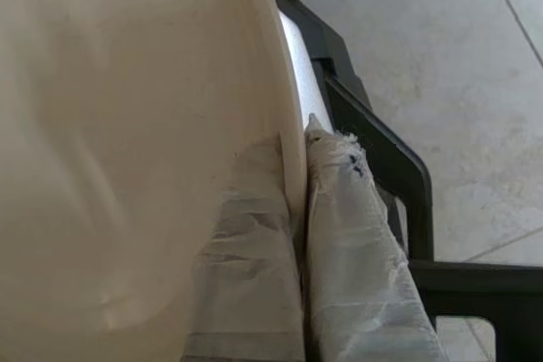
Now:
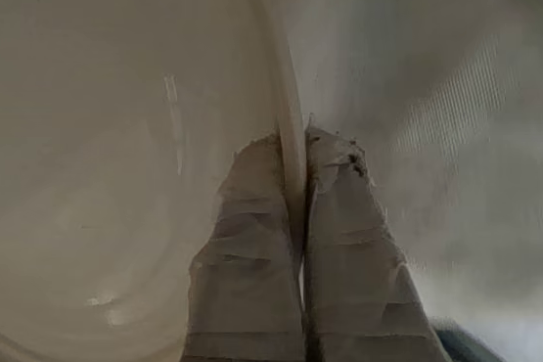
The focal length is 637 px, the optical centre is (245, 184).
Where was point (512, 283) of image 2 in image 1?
out of view
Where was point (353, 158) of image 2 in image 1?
on the gripper
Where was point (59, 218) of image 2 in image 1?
out of view
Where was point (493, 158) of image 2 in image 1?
out of view
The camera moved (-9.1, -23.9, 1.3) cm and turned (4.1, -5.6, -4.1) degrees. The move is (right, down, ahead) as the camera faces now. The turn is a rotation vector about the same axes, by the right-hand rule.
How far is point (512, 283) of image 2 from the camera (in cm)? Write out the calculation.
Same point in image 1: out of view, so can't triangulate
Estimated depth ≈ 16.0 cm
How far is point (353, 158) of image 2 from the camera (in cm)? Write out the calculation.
Same point in image 1: it moves with the camera, so can't triangulate
Estimated depth ≈ 12.7 cm
